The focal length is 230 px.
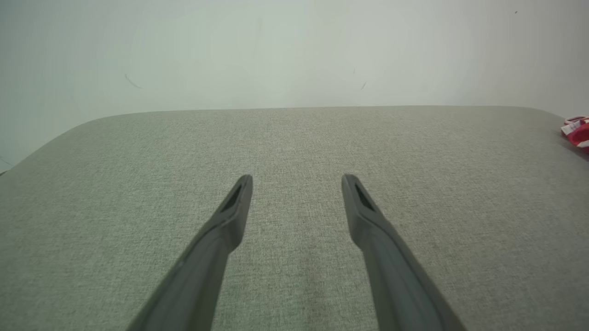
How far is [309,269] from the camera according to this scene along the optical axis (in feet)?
0.53

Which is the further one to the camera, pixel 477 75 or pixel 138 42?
pixel 477 75

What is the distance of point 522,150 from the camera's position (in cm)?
28.9

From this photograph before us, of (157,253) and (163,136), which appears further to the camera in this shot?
(163,136)

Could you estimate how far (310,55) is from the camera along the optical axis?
0.51m

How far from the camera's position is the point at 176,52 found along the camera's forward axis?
0.48 meters

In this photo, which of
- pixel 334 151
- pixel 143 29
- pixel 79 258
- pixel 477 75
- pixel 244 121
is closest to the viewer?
pixel 79 258

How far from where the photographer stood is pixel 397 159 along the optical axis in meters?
0.26

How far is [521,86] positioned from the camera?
593 mm

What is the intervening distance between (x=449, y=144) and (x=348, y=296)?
0.25 m

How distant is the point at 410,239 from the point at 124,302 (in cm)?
20.9

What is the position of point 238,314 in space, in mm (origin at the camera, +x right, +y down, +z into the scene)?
(-34, 83, 142)

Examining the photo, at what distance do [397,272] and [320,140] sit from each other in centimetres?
24.1

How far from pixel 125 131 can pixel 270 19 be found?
36.9 centimetres

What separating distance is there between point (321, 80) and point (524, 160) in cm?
42.0

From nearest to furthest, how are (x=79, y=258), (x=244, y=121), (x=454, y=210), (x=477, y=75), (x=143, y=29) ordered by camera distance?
(x=79, y=258) < (x=454, y=210) < (x=244, y=121) < (x=143, y=29) < (x=477, y=75)

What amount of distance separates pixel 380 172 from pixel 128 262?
0.780 ft

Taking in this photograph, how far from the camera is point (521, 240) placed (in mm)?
181

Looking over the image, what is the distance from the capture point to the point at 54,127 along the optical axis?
1.717 feet

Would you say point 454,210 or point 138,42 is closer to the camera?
point 454,210

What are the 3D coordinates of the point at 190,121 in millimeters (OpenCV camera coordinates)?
(-157, -94, 343)

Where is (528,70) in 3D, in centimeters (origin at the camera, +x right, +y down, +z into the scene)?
(64.7, -31.4, 56.8)

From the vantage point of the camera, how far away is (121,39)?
0.45 meters
